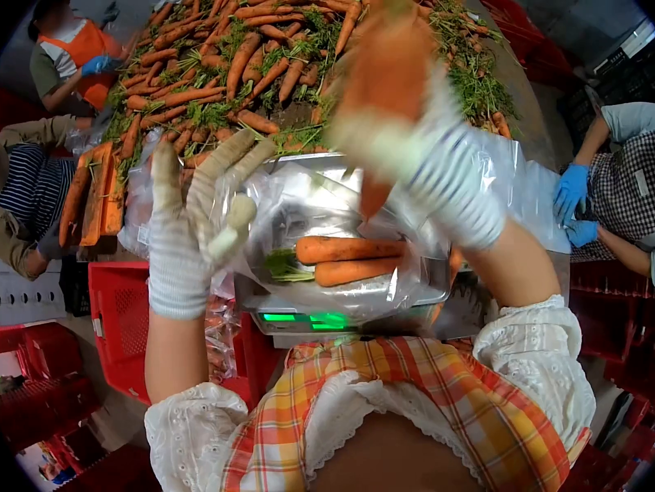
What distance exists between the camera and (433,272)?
0.376 metres

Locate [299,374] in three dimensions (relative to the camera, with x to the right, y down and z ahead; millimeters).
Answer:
(-33, 148, 262)

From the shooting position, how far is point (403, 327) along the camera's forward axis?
43.9cm

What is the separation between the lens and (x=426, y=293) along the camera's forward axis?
363mm

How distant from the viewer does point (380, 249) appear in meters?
0.352

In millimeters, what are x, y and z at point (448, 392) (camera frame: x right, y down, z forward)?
(112, 138, 186)

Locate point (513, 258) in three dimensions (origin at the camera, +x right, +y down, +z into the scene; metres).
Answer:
(0.163, 0.011, 0.177)

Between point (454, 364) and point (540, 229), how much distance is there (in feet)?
1.600

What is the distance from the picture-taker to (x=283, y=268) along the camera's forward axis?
1.195 ft

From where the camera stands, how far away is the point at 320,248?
35.2 centimetres

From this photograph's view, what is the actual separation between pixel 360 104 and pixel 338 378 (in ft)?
0.766

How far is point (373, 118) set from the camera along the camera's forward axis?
10.5 cm

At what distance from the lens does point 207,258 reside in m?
0.193

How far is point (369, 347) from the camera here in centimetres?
27.0
